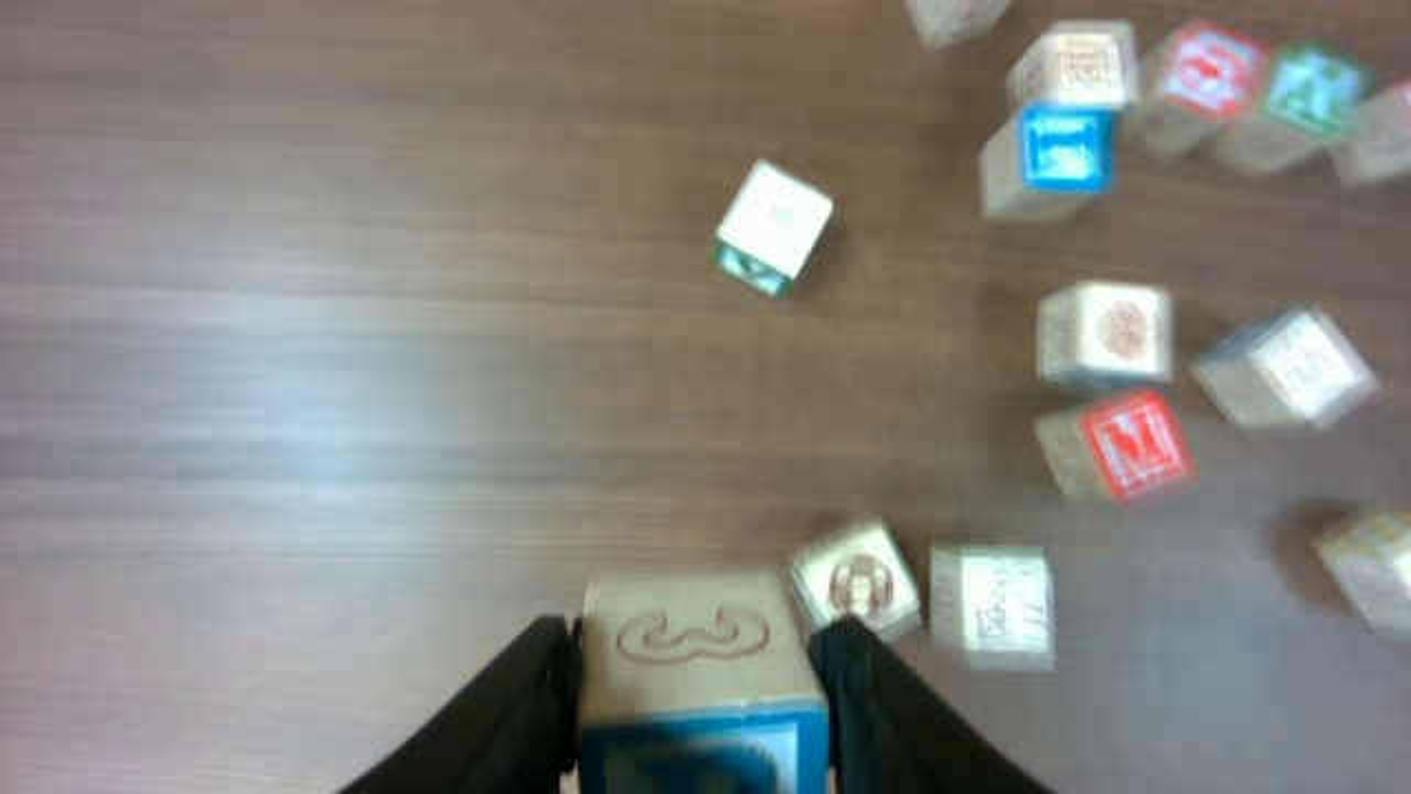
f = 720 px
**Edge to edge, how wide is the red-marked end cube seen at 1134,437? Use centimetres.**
3.2 cm

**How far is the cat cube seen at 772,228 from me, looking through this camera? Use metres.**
0.244 m

